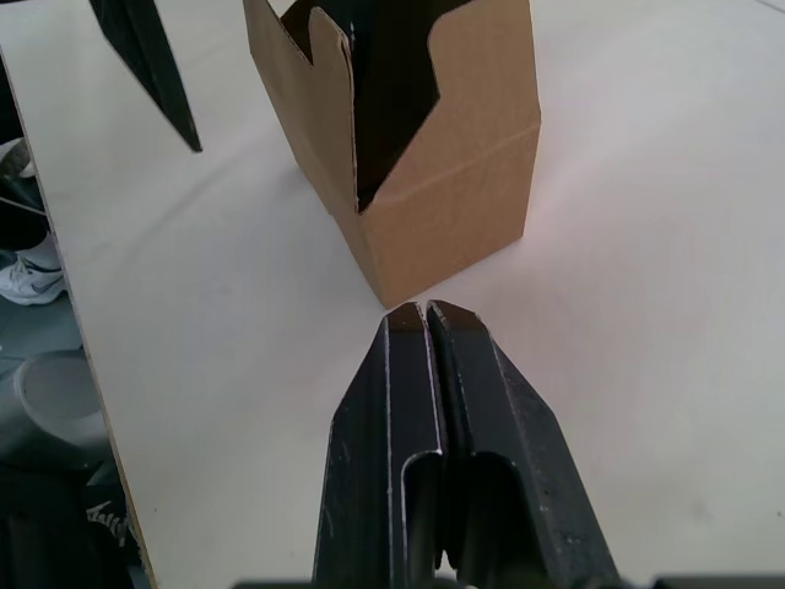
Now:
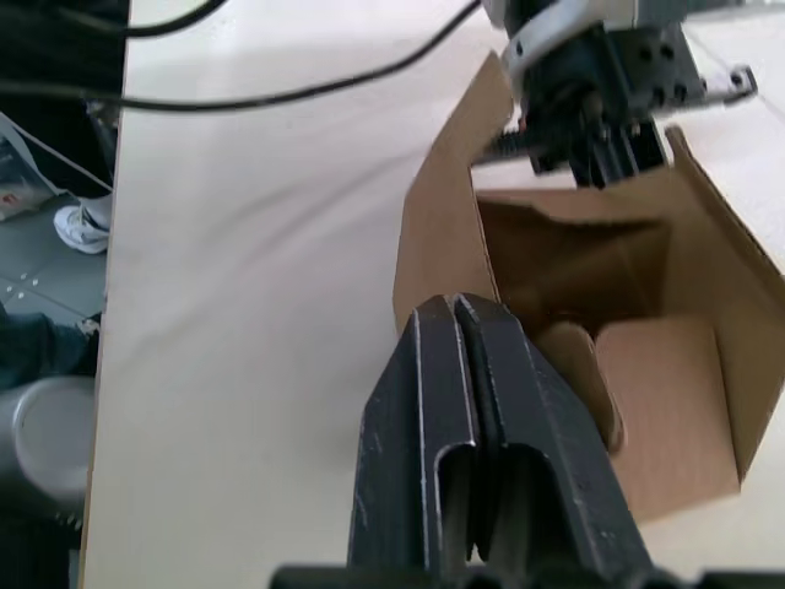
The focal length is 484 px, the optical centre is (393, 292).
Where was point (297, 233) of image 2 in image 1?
[225, 129]
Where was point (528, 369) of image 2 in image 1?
on the gripper
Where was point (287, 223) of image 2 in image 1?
[215, 125]
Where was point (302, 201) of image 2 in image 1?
[222, 105]
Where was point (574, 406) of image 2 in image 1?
on the gripper
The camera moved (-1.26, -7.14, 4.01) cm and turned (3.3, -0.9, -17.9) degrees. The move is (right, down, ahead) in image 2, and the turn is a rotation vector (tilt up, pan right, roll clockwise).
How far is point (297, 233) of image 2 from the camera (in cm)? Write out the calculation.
Match in image 1: (225, 129)
Lens distortion: small
Without the rotation = (225, 129) rotated by (-3.3, 0.9, 17.9) degrees = (289, 119)
Shift in y = 119 - 233 = -114 px
Pixels from centre = 119 - 292 = -173 px
Depth = (focal length · move down - pixels from centre · move ahead) / shift = (484 · (-7.14) - (-173) · 4.01) / (-114) = (-3455.76 - (-693.73)) / (-114) = -2762.03 / (-114) = 24.2 cm
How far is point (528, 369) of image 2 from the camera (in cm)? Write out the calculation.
Match in image 1: it moves with the camera, so can't triangulate
Depth by eye ≈ 6.6 cm
